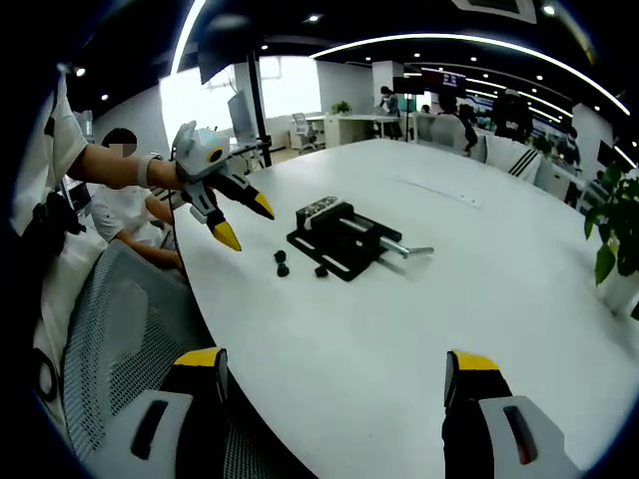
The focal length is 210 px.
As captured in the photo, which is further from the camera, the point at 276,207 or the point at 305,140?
the point at 305,140

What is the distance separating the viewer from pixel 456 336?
0.649ft

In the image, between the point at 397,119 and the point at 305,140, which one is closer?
the point at 397,119

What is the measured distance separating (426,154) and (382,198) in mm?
585

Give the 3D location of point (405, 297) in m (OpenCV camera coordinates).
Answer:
(0.096, 0.057, 0.252)

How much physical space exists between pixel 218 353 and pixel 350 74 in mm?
6758

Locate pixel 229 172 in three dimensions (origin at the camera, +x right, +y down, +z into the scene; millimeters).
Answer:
(-161, -129, 293)

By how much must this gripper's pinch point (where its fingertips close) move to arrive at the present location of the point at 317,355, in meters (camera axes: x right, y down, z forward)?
(-0.017, 0.046, 0.078)

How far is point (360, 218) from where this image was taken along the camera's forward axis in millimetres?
387

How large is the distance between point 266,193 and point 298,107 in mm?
5059

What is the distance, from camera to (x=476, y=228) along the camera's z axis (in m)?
0.358

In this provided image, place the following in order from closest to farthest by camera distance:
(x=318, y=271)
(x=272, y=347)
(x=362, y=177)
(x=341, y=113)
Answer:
(x=272, y=347) → (x=318, y=271) → (x=362, y=177) → (x=341, y=113)

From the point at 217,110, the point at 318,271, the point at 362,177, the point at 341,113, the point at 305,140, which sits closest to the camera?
the point at 318,271

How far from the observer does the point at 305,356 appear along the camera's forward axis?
203 mm

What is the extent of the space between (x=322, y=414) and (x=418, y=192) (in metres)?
0.515

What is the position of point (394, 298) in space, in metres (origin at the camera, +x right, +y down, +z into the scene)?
(0.082, 0.058, 0.253)

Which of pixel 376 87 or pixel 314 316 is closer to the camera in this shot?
pixel 314 316

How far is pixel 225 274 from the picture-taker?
1.012 ft

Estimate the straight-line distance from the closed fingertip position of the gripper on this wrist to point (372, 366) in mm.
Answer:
91

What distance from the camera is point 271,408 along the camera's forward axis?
15.8 cm

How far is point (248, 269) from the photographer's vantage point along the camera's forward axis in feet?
1.030

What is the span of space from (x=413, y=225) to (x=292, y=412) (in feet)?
1.174

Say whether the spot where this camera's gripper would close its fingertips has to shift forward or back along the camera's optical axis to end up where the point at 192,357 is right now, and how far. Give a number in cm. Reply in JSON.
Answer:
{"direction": "back", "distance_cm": 4.3}

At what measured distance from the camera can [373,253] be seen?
1.008 ft

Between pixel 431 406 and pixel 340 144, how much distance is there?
4.336 meters

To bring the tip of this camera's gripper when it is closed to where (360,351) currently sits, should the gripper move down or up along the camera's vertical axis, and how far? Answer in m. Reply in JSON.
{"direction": "down", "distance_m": 0.042}

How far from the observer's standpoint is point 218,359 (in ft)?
0.280
